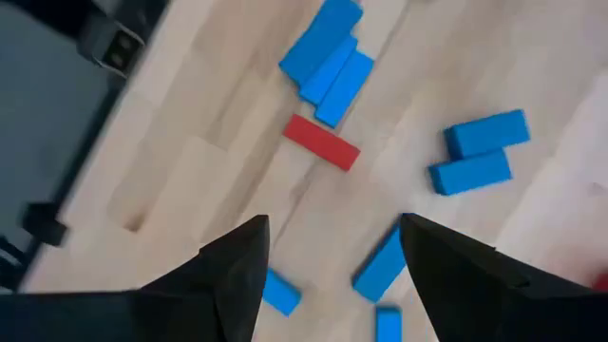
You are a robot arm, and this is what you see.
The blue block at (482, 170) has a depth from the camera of 28.1 centimeters.
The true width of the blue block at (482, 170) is 2.8 centimeters.
